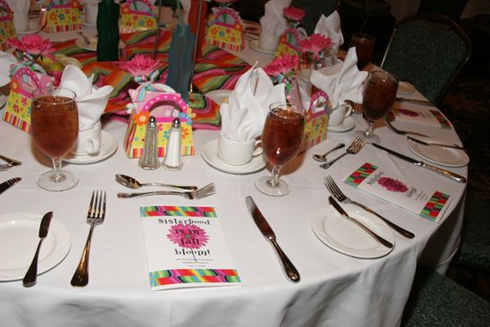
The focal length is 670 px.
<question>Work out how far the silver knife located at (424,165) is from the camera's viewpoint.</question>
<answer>The camera is 147.6 cm from the silver knife located at (424,165).</answer>
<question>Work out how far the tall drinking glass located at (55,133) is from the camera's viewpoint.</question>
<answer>The camera is 114.3 cm from the tall drinking glass located at (55,133).</answer>
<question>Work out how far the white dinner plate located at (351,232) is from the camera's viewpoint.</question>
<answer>The camera is 118.9 cm from the white dinner plate located at (351,232).</answer>
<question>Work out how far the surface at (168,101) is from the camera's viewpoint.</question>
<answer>The camera is 133.8 cm from the surface at (168,101).</answer>
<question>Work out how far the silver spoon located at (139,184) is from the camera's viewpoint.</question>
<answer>The camera is 123.3 cm from the silver spoon located at (139,184).</answer>
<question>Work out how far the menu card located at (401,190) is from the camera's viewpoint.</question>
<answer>The camera is 135.7 cm from the menu card located at (401,190).</answer>
